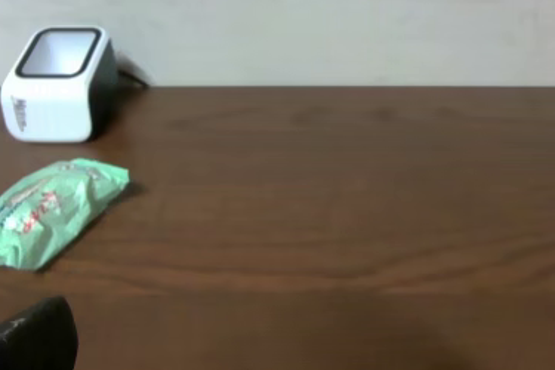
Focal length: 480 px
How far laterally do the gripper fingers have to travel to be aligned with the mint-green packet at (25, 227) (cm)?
Close to 19.3 cm left.
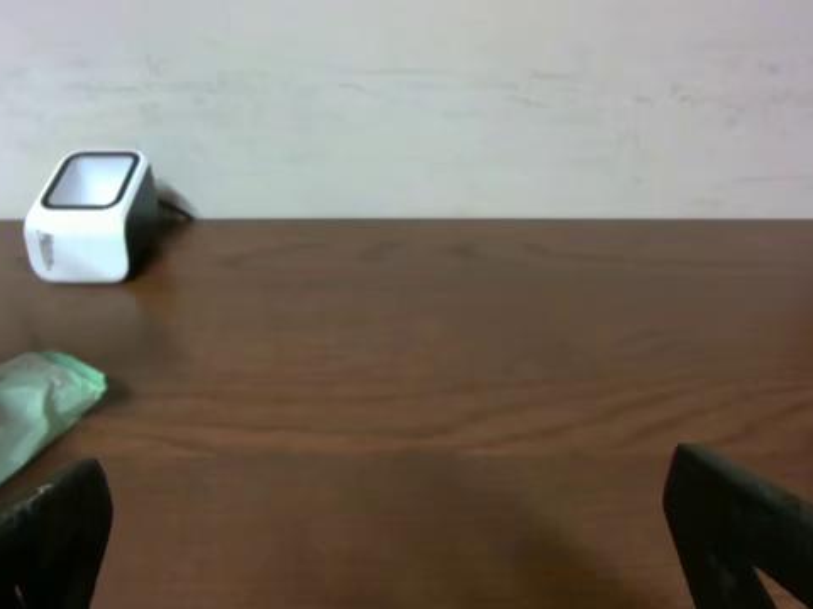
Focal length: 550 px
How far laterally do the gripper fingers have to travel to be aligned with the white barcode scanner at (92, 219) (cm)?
Close to 24.0 cm left.
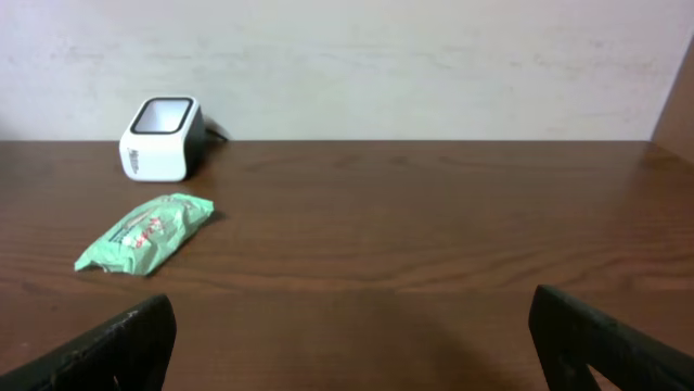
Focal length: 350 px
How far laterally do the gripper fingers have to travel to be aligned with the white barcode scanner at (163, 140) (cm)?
Close to 24.0 cm left.
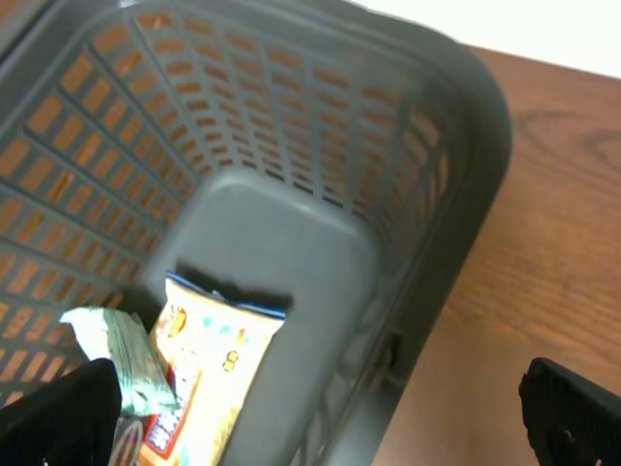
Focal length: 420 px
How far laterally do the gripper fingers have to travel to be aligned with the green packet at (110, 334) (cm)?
Close to 18.1 cm left.
